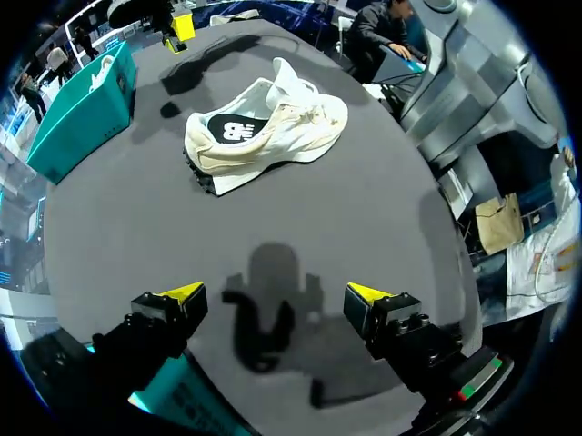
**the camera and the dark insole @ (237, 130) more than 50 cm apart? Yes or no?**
No.

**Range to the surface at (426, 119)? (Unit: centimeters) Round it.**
49 cm.

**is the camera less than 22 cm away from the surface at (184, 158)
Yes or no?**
No.

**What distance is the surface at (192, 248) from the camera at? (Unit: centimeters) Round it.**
25 cm.

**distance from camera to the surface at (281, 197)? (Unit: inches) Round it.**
11 in.

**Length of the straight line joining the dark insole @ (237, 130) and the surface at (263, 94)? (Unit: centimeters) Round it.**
6 cm.

